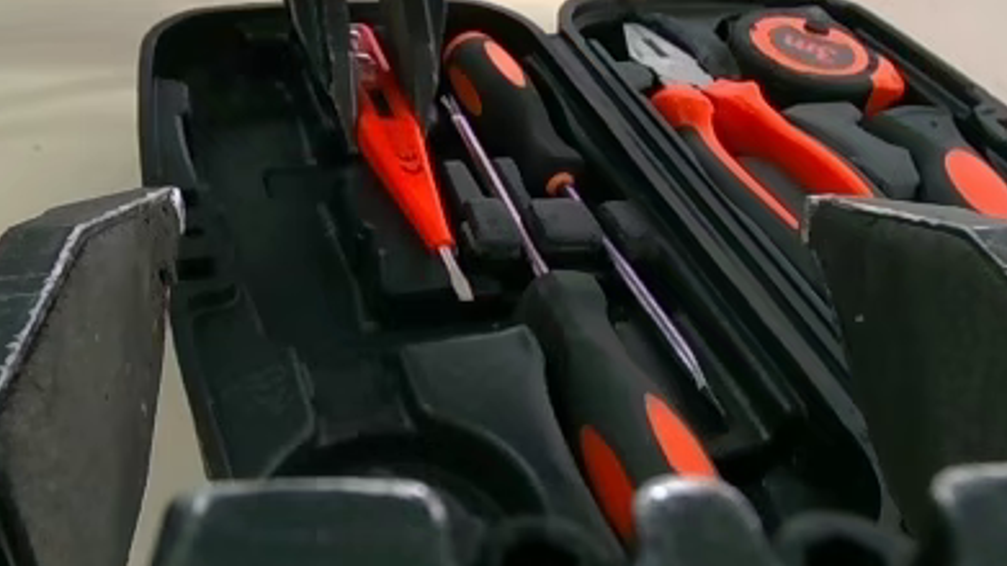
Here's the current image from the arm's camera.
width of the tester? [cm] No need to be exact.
About 2 cm.
